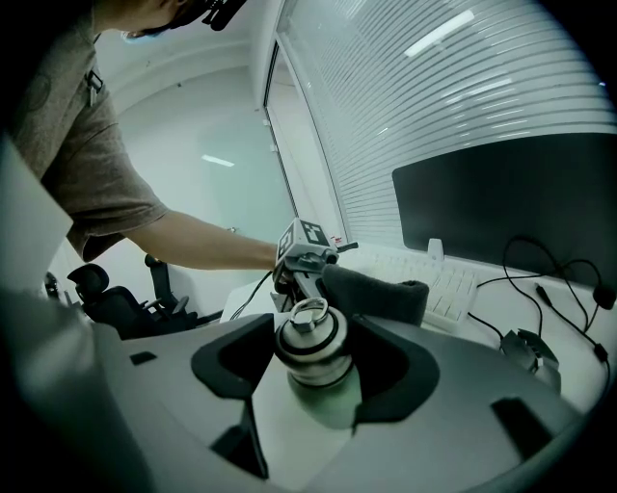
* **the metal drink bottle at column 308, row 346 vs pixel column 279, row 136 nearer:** the metal drink bottle at column 308, row 346
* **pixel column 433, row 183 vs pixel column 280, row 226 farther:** pixel column 280, row 226
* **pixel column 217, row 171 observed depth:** 140.6 cm
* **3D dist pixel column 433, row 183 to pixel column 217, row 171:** 190.4 cm
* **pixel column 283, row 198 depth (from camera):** 163.0 cm
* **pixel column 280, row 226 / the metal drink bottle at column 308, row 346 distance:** 165.9 cm
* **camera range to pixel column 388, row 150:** 38.1 cm
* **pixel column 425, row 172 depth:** 27.0 cm
